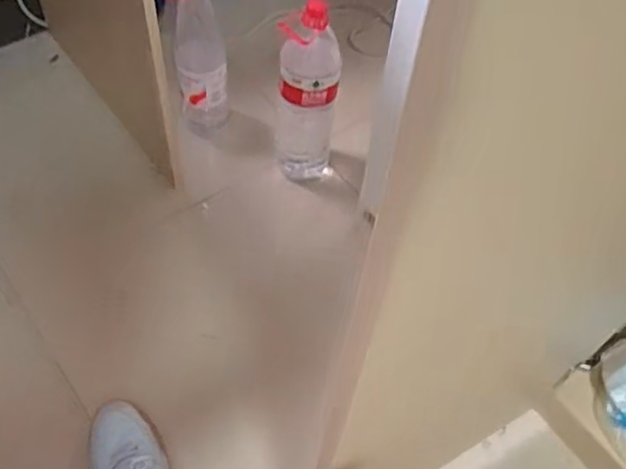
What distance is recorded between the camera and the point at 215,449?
2.936 ft

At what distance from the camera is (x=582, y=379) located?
931 mm

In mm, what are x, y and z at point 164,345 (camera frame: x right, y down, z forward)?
(-242, 181, 1040)

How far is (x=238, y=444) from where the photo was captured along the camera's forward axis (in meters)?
0.905

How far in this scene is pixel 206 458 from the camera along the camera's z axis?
0.882 metres

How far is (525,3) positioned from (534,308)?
0.383m

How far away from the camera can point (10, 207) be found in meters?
1.196

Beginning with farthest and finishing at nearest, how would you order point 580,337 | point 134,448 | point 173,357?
point 173,357 → point 580,337 → point 134,448

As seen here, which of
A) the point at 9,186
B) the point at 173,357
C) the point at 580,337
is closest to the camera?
the point at 580,337

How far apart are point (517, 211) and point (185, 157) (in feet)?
2.211

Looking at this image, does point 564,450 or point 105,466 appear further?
point 564,450

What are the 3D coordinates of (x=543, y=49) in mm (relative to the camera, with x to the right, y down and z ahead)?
(253, -200, 748)

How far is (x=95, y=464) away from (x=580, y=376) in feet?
2.273

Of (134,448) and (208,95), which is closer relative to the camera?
(134,448)

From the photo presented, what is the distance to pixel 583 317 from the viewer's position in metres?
0.888

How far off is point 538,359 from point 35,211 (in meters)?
0.914

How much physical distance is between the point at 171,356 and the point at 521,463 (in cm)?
56.0

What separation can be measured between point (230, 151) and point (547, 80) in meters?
0.692

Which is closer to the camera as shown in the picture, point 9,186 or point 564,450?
point 564,450

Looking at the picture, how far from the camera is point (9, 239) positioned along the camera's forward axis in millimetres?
1175

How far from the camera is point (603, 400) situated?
0.909 metres

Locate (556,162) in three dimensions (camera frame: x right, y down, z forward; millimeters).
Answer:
(284, -82, 782)

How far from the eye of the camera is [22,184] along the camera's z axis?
1.220m
